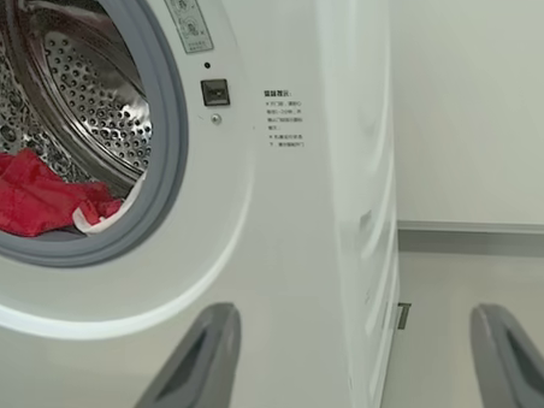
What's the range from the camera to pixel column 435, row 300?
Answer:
1003 millimetres
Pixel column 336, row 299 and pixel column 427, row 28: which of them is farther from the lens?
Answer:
Pixel column 427, row 28
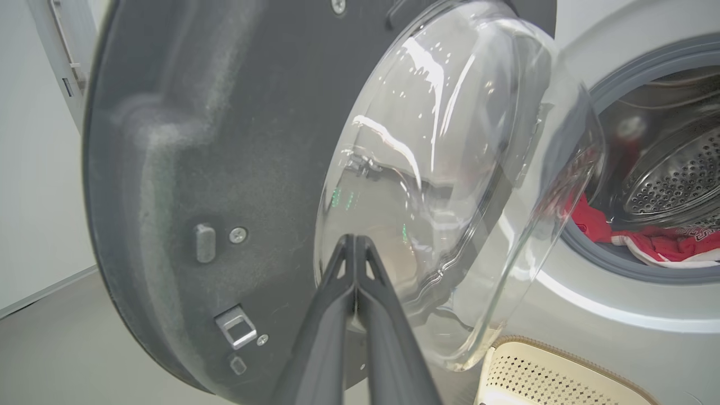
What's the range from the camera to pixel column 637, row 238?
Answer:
405 millimetres
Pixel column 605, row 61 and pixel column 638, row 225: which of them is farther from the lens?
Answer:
Pixel column 638, row 225
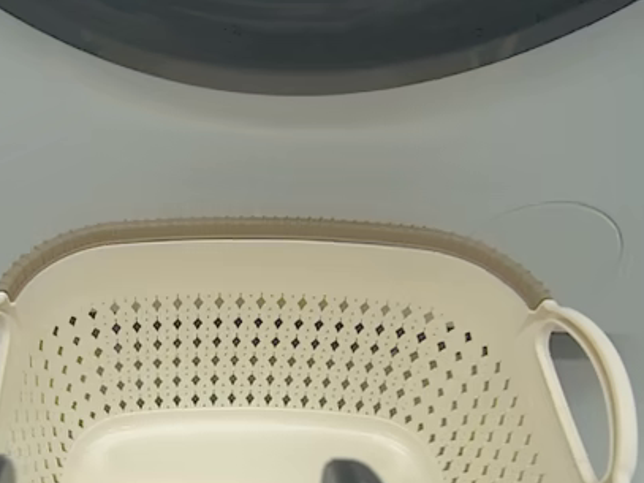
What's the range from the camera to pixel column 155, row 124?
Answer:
420 millimetres
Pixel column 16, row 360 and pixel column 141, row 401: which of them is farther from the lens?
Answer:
Pixel column 141, row 401
